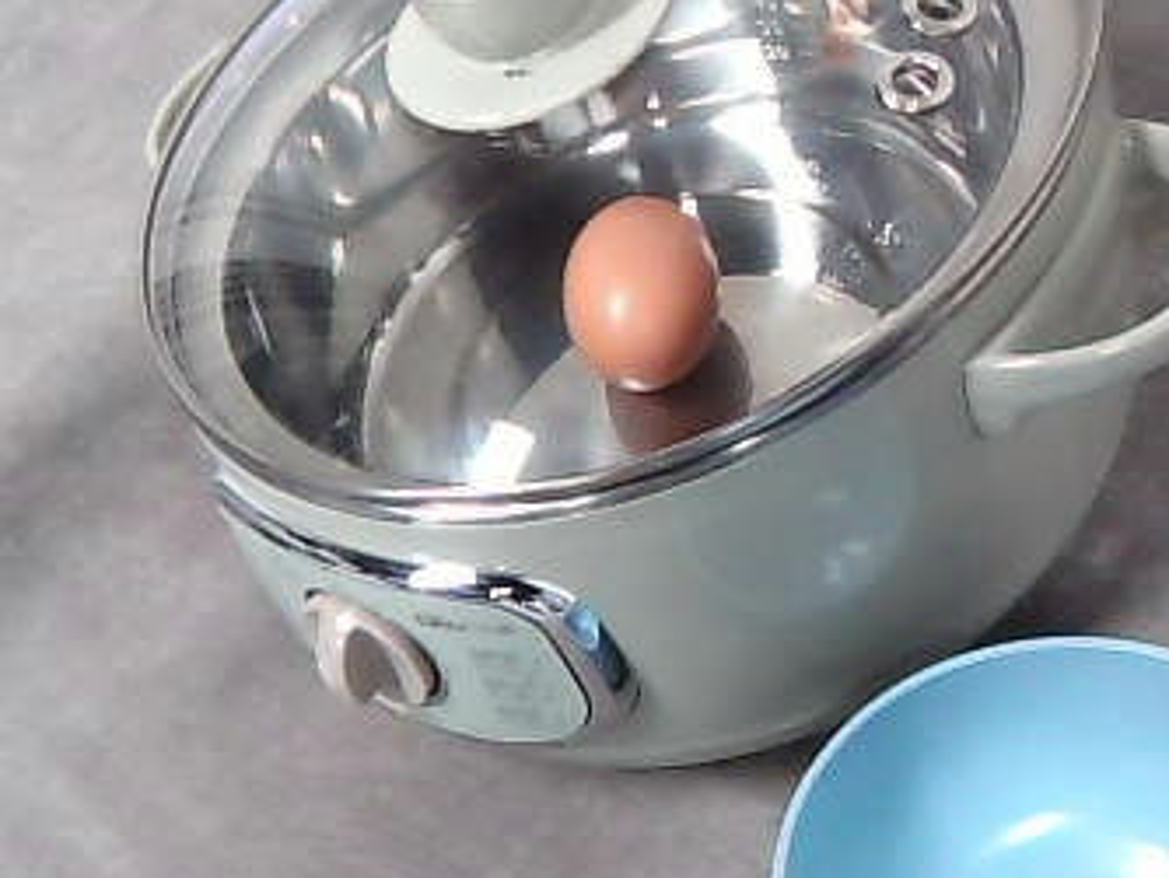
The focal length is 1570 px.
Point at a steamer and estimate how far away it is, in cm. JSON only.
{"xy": [673, 578], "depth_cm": 34.5}
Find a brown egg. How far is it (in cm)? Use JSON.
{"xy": [638, 295], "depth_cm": 41.6}
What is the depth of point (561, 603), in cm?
35.0
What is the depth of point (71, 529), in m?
0.59
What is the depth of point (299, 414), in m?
0.42
